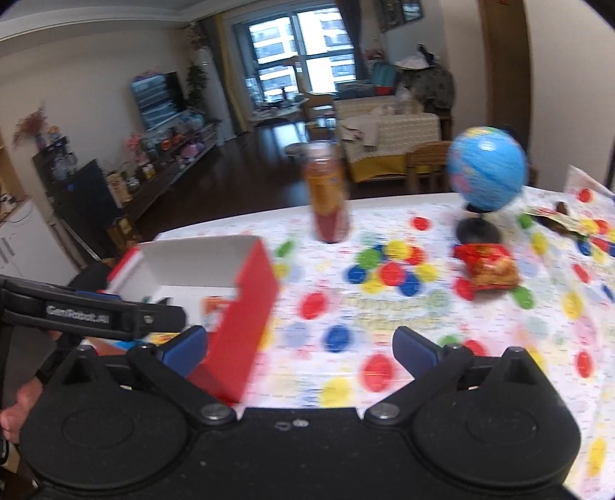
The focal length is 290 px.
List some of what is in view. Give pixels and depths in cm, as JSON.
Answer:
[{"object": "red packet", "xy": [488, 265], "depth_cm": 33.1}, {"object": "box", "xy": [246, 300], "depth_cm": 35.4}]

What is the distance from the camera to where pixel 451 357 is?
78 millimetres

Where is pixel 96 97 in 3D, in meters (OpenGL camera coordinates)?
(-2.102, 1.682, -1.987)

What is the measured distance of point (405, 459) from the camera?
4.2 centimetres

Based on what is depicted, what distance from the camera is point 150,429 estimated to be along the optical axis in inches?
1.77

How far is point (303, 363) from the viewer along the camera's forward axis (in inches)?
13.90

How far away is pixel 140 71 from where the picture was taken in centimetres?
254.3

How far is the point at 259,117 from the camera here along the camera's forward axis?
3.174 metres

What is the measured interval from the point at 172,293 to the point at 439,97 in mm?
1950

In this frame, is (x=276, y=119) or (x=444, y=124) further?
(x=276, y=119)

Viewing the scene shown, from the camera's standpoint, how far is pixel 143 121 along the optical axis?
275.1 centimetres

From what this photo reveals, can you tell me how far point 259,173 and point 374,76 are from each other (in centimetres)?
220.5

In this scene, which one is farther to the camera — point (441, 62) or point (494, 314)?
point (441, 62)

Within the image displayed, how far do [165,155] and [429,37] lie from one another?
2952 mm

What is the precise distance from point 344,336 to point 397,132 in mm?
1734

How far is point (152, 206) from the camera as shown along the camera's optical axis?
112.80 inches

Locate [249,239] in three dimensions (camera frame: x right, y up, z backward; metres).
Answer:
(-0.077, 0.032, -0.411)

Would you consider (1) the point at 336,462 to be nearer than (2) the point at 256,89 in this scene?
Yes
